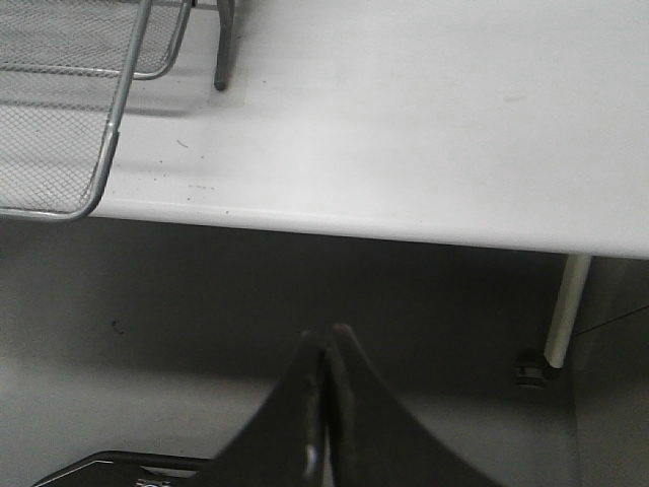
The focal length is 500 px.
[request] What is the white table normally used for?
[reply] It is used as a flat surface for putting things on or working at.
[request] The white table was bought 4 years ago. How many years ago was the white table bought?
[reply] The white table was bought 4 years ago.
[request] In this picture, how far from the camera is the tabletop at (x=426, y=133) (cm)?
[reply] 40.3
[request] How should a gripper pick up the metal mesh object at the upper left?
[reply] Grip it by its thick metal rim rather than by the thin mesh, which could bend.
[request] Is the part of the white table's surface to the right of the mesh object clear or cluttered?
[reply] Clear
